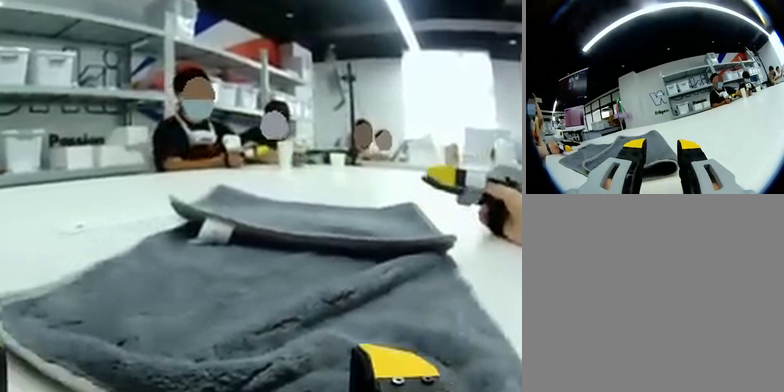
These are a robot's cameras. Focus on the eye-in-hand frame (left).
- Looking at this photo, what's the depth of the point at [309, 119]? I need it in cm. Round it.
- About 540 cm
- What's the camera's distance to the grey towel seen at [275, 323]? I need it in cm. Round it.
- About 19 cm
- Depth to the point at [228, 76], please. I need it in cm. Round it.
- About 438 cm
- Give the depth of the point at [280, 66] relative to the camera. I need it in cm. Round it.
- About 554 cm
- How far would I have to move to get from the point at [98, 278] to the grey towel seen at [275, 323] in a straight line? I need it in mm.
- About 137 mm
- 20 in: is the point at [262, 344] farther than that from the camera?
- No
